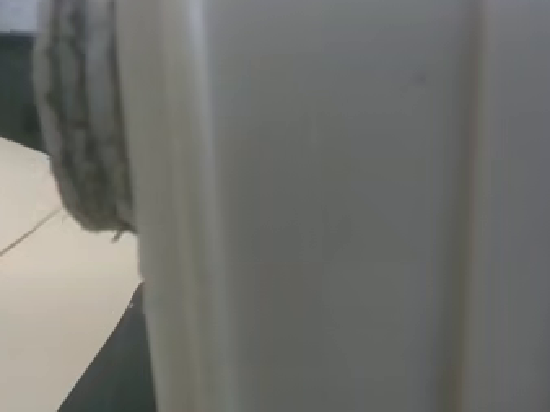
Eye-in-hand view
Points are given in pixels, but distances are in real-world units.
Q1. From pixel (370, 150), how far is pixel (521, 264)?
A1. Roughly 16 millimeters

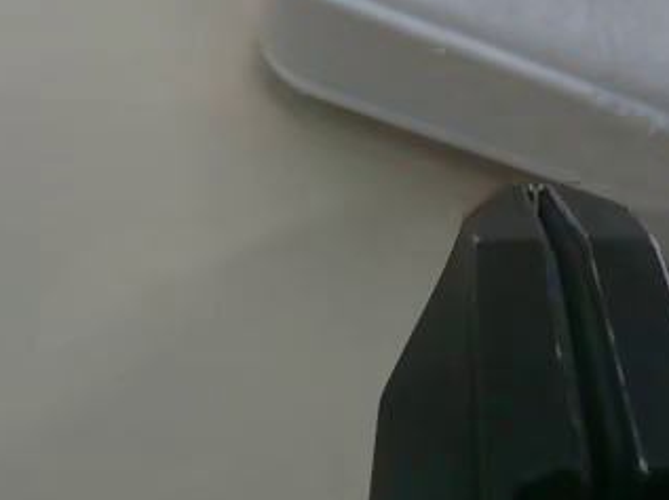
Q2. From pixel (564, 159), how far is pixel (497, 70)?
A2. Roughly 19 millimeters

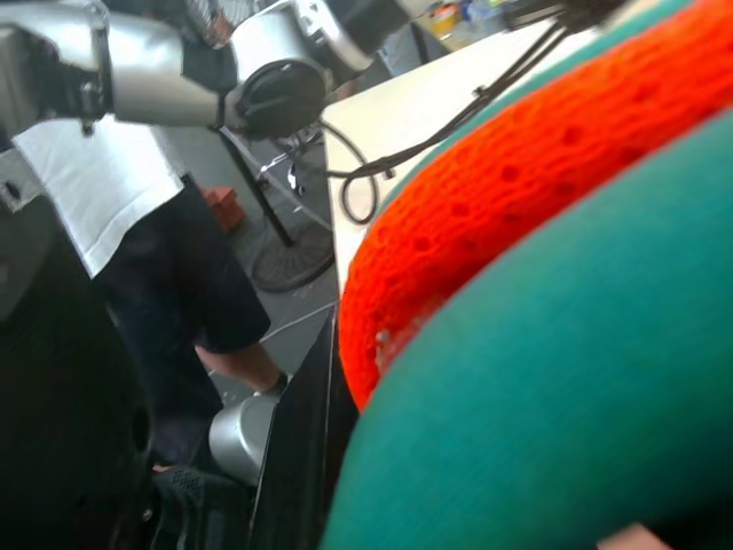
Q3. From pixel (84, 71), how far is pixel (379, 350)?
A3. Roughly 278 millimeters

